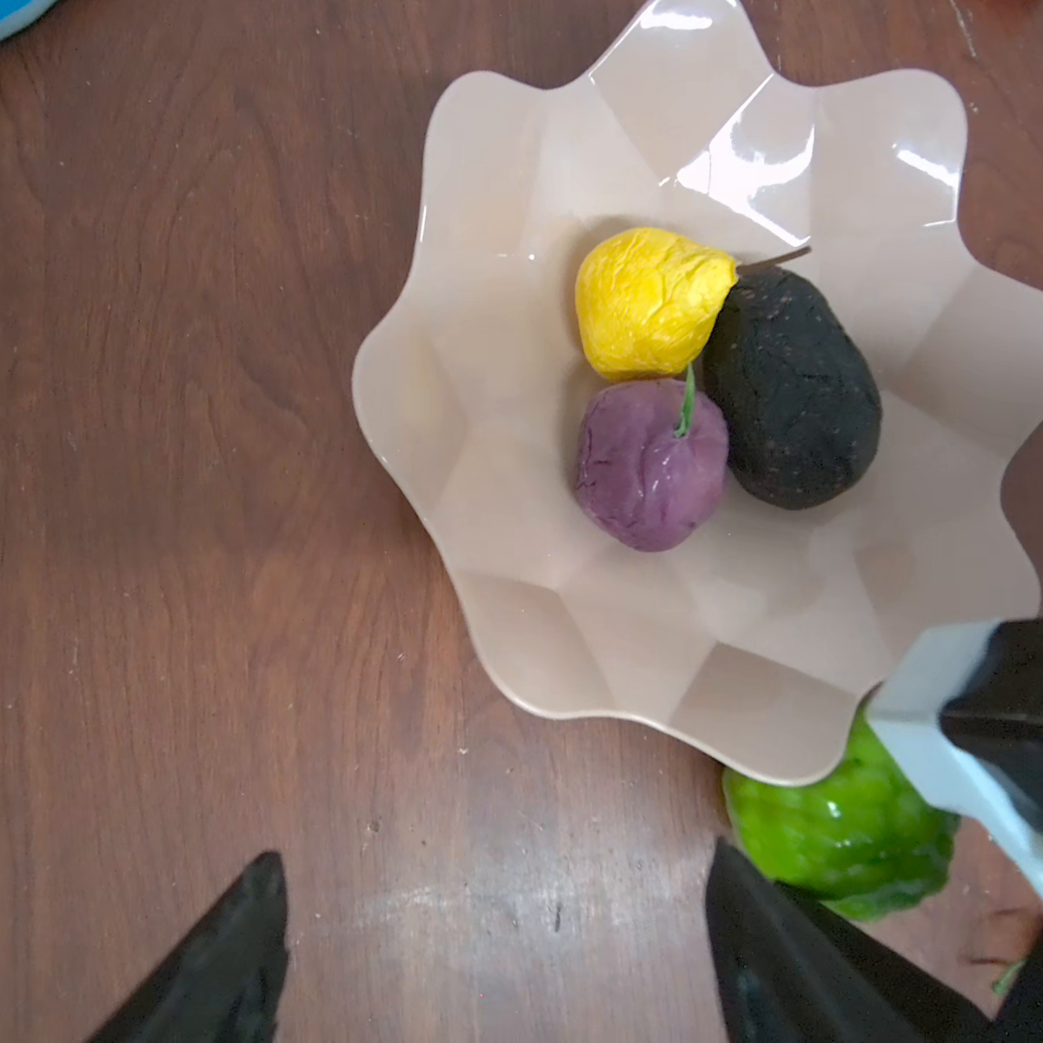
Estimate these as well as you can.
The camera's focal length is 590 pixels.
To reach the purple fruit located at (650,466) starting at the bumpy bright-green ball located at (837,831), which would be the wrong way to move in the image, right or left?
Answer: Right
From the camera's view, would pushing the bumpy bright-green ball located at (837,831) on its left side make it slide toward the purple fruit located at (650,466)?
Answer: No
